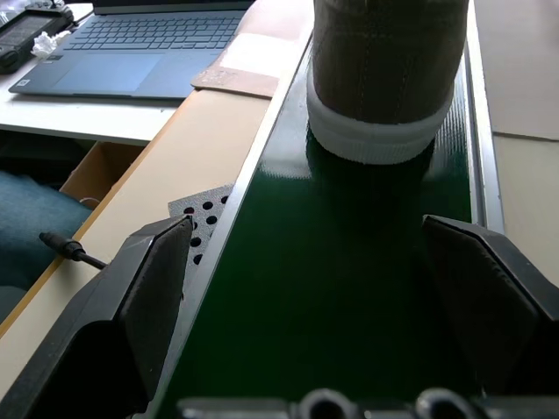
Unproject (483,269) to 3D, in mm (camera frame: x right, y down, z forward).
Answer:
(43, 13, 72)

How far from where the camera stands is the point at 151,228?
8.4 centimetres

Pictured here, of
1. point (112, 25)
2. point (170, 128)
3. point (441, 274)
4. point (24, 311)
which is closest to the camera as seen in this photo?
point (441, 274)

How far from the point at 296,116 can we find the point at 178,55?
39.4 cm

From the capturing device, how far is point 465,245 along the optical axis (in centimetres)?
7.9

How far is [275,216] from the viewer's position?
0.405ft

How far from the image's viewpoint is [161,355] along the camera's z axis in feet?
0.242

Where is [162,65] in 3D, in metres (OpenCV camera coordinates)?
(-0.159, -0.197, 0.470)

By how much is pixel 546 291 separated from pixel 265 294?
7.2cm

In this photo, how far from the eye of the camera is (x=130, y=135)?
402 mm

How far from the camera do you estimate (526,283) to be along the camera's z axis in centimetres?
6.4

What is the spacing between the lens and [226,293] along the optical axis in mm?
109

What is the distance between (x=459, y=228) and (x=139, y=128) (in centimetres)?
39.8

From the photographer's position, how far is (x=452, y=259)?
84 millimetres

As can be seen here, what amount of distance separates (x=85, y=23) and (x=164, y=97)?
0.322 m

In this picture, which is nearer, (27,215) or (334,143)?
(334,143)

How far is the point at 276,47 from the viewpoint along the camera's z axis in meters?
0.305

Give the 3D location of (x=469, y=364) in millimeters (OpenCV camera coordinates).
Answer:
(46, 38, 83)

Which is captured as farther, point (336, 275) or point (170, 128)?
point (170, 128)

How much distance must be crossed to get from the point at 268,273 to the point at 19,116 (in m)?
0.510

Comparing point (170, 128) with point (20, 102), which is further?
point (20, 102)

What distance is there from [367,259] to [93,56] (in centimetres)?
56.5

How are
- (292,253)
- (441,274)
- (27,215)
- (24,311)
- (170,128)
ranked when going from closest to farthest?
(441,274)
(292,253)
(24,311)
(170,128)
(27,215)
